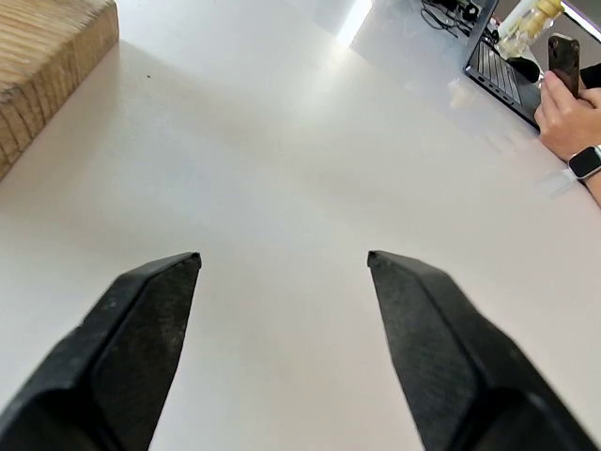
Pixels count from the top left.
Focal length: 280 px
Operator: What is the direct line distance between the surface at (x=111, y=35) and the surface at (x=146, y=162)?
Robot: Approximately 4.0 in
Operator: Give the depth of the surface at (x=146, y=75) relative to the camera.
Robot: Approximately 6.9 in
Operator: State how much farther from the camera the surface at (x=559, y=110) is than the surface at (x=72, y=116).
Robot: Approximately 10.4 in
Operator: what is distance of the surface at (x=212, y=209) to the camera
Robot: Approximately 5.7 in
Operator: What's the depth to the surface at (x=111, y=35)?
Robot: Approximately 6.9 in
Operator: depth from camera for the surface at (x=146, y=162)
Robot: Approximately 5.7 in
